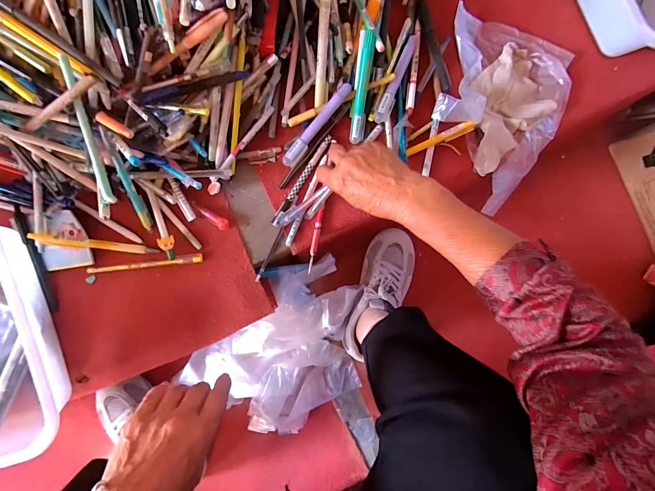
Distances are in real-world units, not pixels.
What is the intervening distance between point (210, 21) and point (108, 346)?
42.3 cm

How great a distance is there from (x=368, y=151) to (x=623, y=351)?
26.2cm

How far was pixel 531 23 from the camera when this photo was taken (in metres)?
0.476

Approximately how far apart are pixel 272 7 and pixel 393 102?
0.594 feet

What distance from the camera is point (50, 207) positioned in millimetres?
392

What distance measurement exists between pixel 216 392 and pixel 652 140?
824 mm

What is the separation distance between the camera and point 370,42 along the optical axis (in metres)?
0.382

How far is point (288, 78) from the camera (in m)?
0.418

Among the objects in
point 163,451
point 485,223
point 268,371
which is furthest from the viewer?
point 268,371

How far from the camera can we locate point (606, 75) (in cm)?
46.9

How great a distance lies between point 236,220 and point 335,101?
205 mm

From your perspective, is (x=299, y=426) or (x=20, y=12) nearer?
(x=20, y=12)

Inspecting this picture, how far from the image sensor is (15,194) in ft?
1.351

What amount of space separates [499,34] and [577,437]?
0.508 m

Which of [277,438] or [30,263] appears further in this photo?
[277,438]

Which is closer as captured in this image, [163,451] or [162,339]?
[163,451]

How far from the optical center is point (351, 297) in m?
0.550

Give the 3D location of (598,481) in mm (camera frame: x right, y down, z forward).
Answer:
(131, 114, 154)

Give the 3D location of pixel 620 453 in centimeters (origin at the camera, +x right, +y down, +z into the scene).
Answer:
(14.6, 10.3, 15.8)

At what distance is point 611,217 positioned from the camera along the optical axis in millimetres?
656

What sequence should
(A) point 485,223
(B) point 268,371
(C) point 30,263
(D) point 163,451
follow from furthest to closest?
1. (B) point 268,371
2. (C) point 30,263
3. (A) point 485,223
4. (D) point 163,451

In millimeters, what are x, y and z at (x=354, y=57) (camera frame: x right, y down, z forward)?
(36, -245, 416)

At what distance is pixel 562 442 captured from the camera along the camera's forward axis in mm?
174
